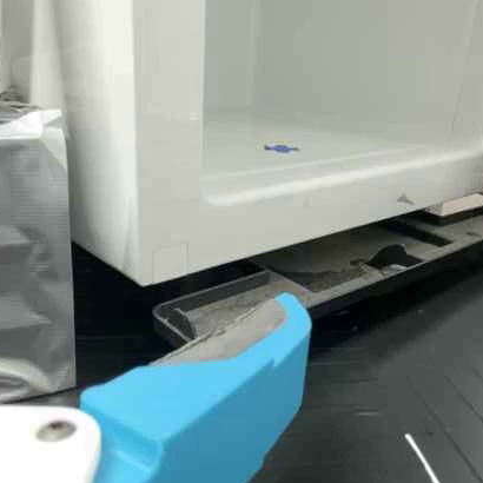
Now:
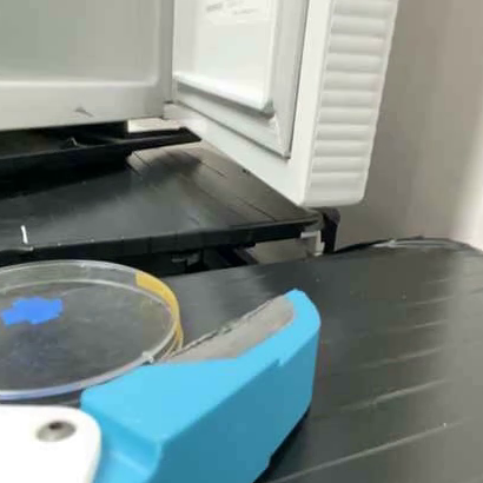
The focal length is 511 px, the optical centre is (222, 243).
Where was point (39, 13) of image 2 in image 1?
[317, 58]
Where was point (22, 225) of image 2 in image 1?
[404, 428]
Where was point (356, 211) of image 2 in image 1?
out of view
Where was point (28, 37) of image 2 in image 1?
[299, 84]
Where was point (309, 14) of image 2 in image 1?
out of view
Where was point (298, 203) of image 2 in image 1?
out of view
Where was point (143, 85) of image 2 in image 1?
[469, 155]
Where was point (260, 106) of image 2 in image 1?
out of view
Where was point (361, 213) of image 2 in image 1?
out of view
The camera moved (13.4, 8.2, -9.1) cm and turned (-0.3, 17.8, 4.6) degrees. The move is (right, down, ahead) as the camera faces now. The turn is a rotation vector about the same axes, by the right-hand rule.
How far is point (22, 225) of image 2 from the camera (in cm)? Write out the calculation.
Match in image 1: (404, 428)
Lens distortion: small
With the camera's turn undone = (404, 428) rotated by (0.3, -17.8, -4.6) degrees = (251, 406)
Shift in x = 251 − 22 = 229 px
Pixels from centre = 251 − 222 = 29 px
Depth = (focal length × move right − pixels from centre × move ahead) ÷ shift = (511 × 13.4 − 29 × (-9.1)) ÷ 229 = (6847.4 − (-263.9)) ÷ 229 = 7111.3 ÷ 229 = 31.1 cm
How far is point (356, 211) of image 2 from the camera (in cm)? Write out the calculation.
Match in image 1: out of view, so can't triangulate
Estimated depth ≈ 42.6 cm
